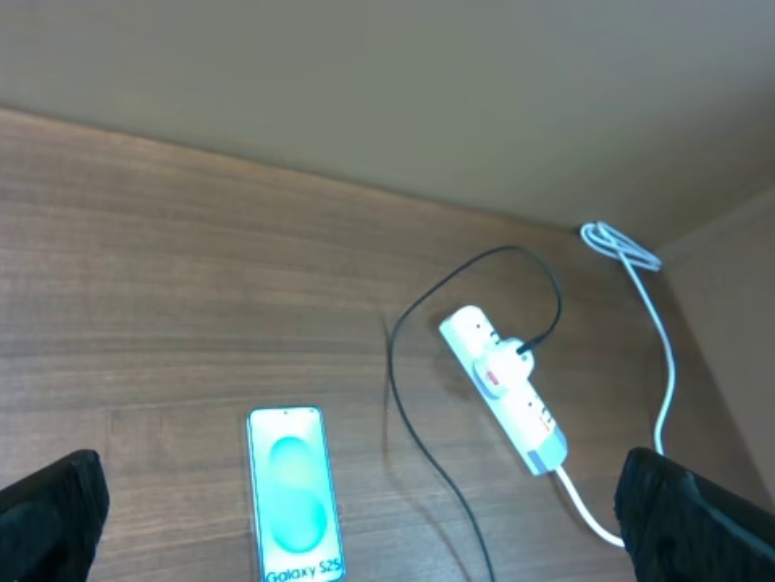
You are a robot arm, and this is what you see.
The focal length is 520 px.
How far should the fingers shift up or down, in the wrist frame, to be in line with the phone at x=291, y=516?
284 mm down.
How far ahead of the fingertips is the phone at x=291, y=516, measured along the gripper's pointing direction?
235 mm.
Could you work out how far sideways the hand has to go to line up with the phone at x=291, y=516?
59 mm left.
